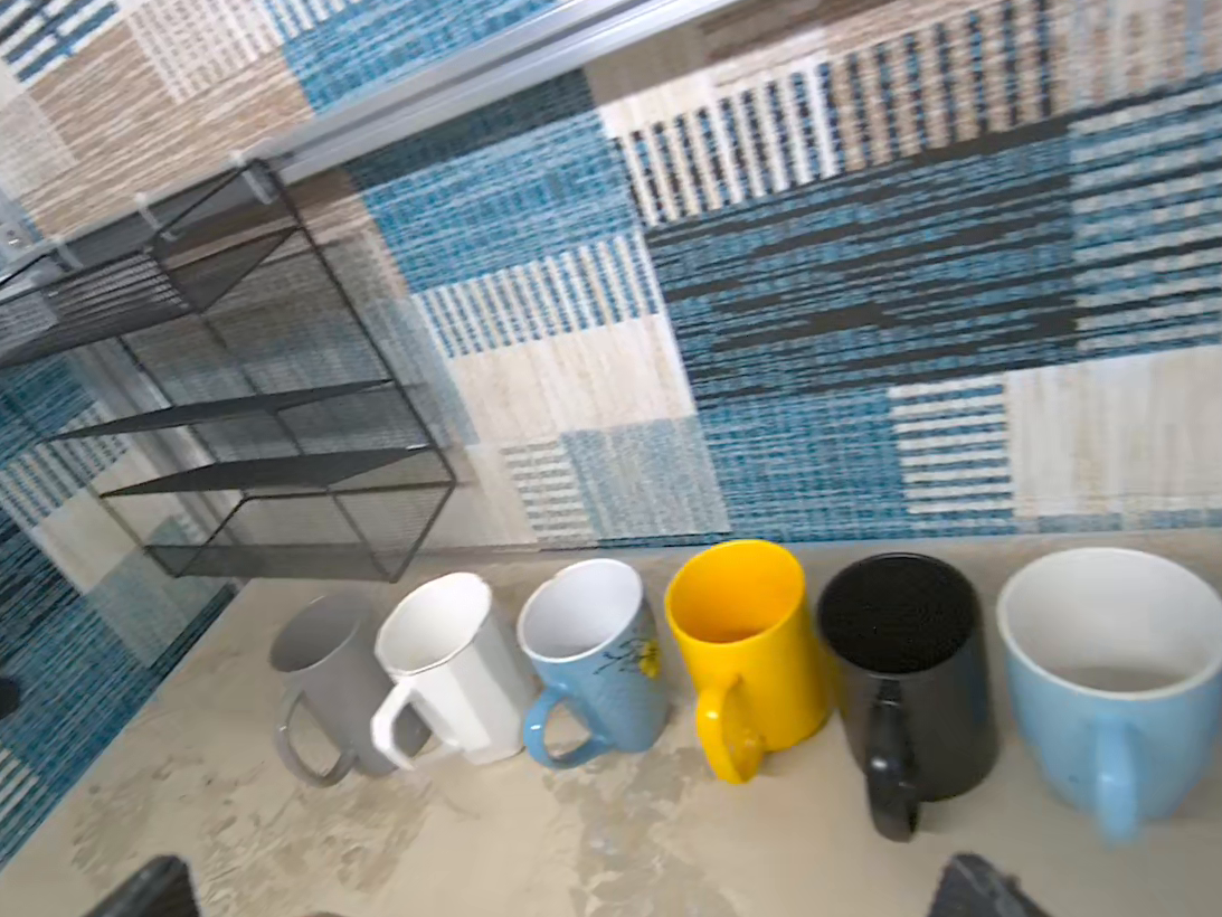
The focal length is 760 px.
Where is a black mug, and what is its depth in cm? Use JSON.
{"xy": [901, 605], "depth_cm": 41.8}
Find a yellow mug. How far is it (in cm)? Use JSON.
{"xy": [737, 595], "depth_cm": 47.5}
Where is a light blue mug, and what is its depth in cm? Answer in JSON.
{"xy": [1117, 629], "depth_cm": 36.1}
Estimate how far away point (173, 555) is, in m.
0.77
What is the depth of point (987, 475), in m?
0.53
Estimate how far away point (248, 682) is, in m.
0.75
